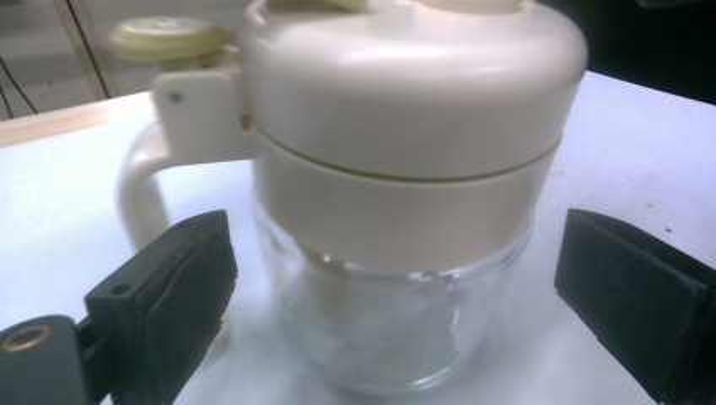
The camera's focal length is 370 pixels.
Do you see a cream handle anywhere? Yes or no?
yes
